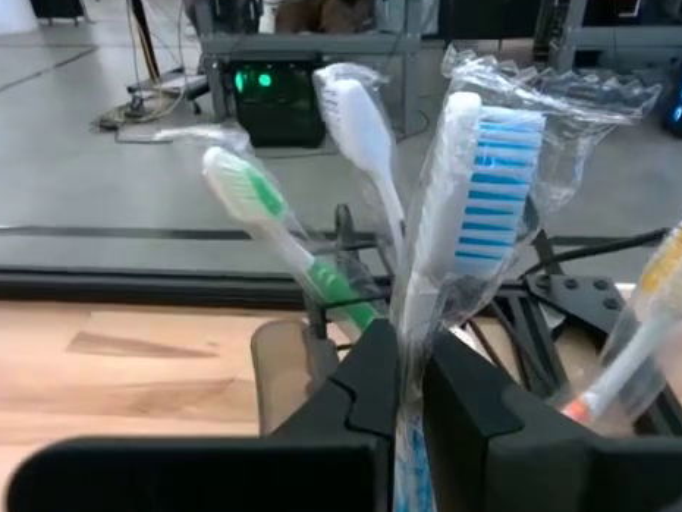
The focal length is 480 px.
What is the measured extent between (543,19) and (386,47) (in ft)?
3.947

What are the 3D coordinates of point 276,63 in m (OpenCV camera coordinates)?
(-0.335, -1.008, 2.520)

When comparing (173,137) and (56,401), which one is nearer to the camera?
(56,401)

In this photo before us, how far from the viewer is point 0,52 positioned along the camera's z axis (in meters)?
4.640

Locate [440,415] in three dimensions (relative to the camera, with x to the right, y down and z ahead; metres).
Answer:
(0.016, 0.026, 0.077)

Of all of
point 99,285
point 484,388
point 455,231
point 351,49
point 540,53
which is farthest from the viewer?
point 540,53

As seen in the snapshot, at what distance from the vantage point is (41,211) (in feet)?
7.013

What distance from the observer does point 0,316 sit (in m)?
0.353

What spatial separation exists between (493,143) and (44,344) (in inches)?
13.44

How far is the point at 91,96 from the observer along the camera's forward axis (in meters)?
3.498

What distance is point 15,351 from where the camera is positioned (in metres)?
0.323

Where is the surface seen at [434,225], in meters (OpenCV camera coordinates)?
(0.018, -0.006, 0.092)

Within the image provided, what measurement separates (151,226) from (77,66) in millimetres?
2984

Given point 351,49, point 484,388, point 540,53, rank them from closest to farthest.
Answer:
1. point 484,388
2. point 351,49
3. point 540,53

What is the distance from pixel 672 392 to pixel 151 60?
3711mm

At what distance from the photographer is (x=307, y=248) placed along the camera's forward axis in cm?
18.2

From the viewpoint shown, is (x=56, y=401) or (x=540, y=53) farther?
(x=540, y=53)

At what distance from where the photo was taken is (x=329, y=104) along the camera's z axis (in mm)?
150

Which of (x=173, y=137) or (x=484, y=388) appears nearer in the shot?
(x=484, y=388)

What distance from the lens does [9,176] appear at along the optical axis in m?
2.450

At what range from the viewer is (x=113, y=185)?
7.638 ft

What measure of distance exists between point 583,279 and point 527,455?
0.320 metres

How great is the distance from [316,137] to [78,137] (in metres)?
1.407
